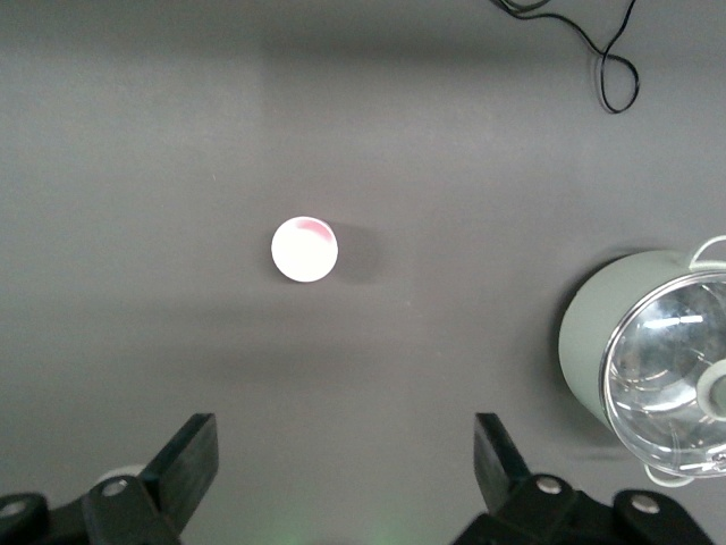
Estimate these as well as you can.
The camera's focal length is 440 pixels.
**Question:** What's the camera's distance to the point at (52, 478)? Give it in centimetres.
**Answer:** 64.9 centimetres

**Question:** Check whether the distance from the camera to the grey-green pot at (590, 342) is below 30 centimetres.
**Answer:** No

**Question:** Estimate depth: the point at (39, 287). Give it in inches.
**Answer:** 23.3 inches

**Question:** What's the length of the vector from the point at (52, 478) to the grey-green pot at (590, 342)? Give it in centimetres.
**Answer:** 77.9 centimetres

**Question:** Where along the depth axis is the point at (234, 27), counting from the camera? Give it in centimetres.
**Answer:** 53.6 centimetres

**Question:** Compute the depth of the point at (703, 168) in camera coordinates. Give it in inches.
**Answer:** 22.6 inches

